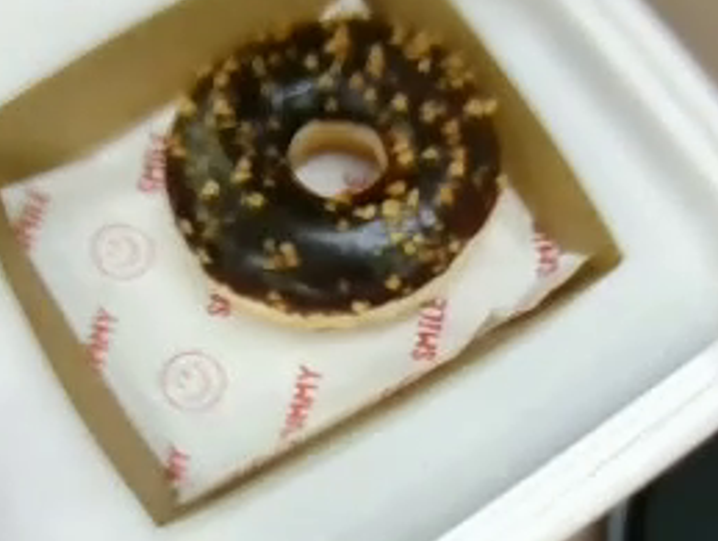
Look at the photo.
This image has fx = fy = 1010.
Prompt: How far is the point at (408, 106) from where the picture was taken?
a. 5.0 in
b. 22.2 in
c. 10.6 in
Response: c

Prompt: Which of the point at (408, 264) and the point at (539, 54) is the camera farther from?
a. the point at (408, 264)
b. the point at (539, 54)
Response: b

Prompt: Is it more than 17 in from the camera to the point at (408, 356)?
a. Yes
b. No
Response: b

Prompt: The point at (234, 395) is how far from the camera?
a. 5.1 in
b. 10.7 in
c. 48.2 in
d. 22.7 in
Response: b

Prompt: How far is the point at (514, 367) from me, looking through this camera?
a. 21.4 in
b. 10.9 in
c. 5.6 in
d. 41.9 in
Response: b

Prompt: So how far away from us is the point at (383, 140) in this picture?
a. 5.0 in
b. 10.7 in
c. 1.1 in
d. 2.3 in
Response: b

